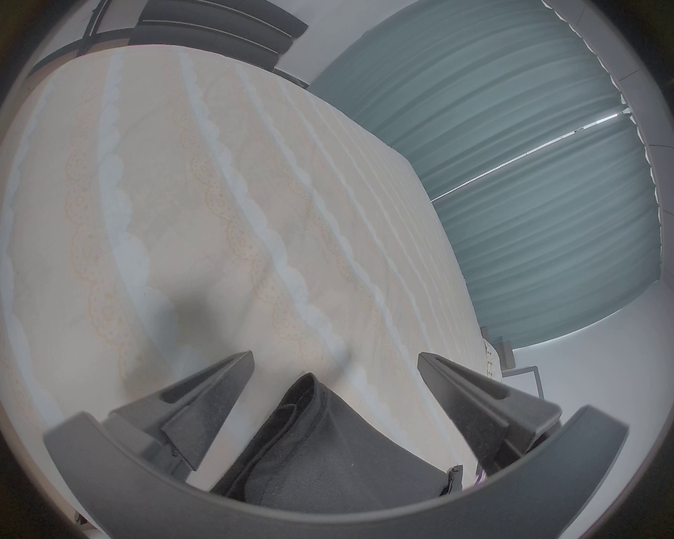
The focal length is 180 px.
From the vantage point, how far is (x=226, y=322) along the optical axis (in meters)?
0.08

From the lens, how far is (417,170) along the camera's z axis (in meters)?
1.30

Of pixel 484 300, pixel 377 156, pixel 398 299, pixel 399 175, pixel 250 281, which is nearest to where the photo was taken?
pixel 250 281

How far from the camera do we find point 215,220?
0.09 meters

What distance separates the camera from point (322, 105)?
0.971 ft

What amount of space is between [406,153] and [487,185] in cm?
69.4

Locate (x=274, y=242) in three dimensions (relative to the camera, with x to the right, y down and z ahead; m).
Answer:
(-0.042, -0.019, 0.120)

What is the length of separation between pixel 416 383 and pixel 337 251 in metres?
0.19

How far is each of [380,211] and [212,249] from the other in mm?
261

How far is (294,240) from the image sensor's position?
0.13 meters

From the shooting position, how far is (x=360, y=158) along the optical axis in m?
0.33

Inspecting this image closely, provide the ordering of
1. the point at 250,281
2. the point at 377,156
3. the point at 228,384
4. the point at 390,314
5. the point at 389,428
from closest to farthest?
the point at 228,384 → the point at 250,281 → the point at 389,428 → the point at 390,314 → the point at 377,156

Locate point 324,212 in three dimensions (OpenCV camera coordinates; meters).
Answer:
(-0.012, -0.056, 0.174)

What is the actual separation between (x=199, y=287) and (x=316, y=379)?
8.3cm

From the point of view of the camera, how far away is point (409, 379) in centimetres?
18.6

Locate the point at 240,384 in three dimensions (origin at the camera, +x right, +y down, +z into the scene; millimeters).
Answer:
(-46, 54, 72)

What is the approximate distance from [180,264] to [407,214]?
0.45 meters

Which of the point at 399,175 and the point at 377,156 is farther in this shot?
the point at 399,175

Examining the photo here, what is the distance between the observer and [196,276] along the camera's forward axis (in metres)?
0.08

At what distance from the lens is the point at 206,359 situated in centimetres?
6.7

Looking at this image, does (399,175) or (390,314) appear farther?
(399,175)

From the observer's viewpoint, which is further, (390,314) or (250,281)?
(390,314)

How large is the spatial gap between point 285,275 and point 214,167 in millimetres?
92
